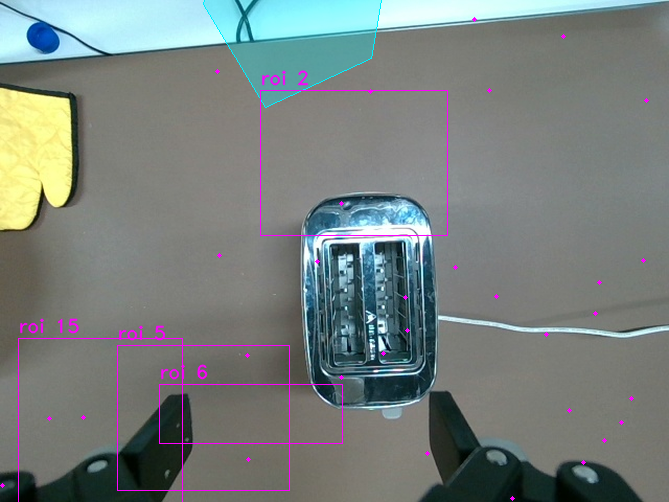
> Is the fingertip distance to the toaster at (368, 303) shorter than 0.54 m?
Yes
